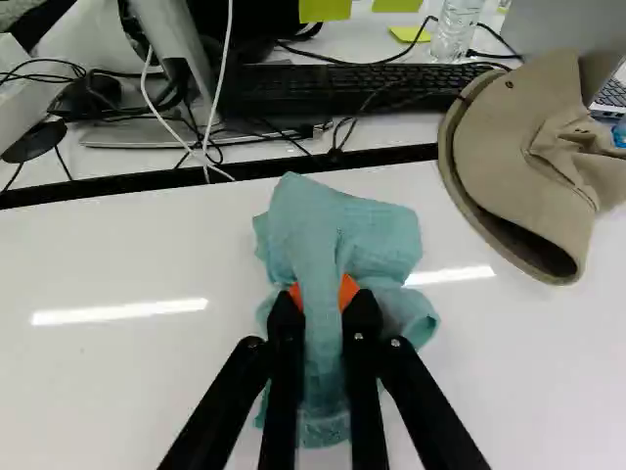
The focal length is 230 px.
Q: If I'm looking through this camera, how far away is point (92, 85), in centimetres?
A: 31.9
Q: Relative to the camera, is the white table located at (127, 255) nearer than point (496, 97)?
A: yes
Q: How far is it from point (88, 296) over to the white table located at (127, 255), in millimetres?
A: 47
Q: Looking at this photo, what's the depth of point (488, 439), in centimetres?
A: 15.6
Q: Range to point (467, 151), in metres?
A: 0.286
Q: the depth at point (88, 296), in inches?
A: 8.2
